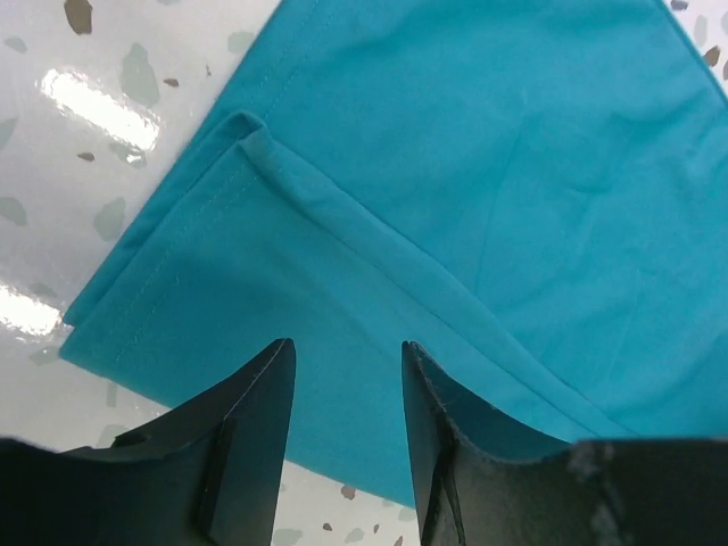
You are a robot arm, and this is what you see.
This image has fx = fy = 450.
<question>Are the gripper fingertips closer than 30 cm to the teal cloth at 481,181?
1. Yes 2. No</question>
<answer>1.</answer>
